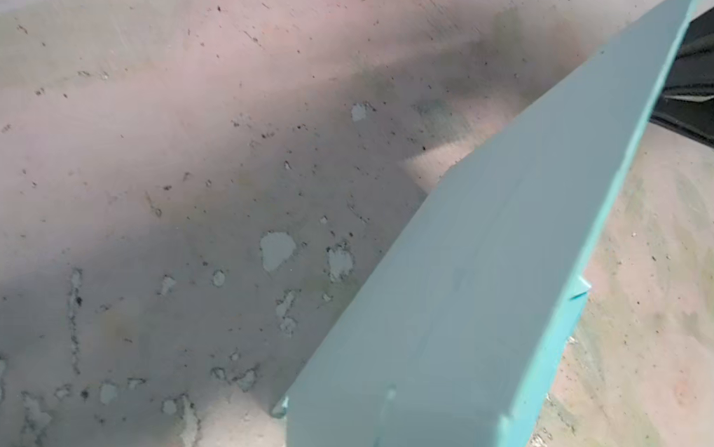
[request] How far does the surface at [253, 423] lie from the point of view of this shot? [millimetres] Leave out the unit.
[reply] 227
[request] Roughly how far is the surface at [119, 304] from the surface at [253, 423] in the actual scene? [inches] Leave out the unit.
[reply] 3.1
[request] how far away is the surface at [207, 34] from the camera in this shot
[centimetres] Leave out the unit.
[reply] 28.2
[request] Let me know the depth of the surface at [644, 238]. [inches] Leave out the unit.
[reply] 14.1
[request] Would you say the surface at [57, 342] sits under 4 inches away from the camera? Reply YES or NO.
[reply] NO
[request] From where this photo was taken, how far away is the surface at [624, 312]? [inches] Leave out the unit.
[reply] 12.9
